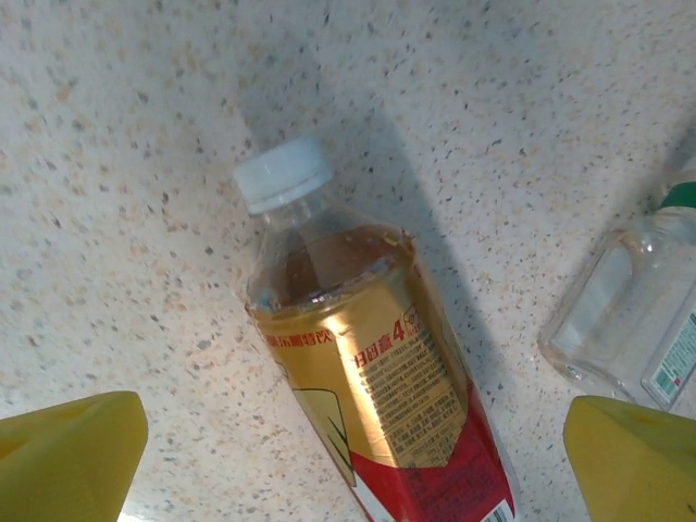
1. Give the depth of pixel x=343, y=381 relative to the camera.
13.3 cm
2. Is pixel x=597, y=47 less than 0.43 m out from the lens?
yep
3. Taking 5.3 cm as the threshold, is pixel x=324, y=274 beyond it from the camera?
yep
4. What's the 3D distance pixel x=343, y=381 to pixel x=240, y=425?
7.8 cm
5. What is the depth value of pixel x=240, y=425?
18.6 cm
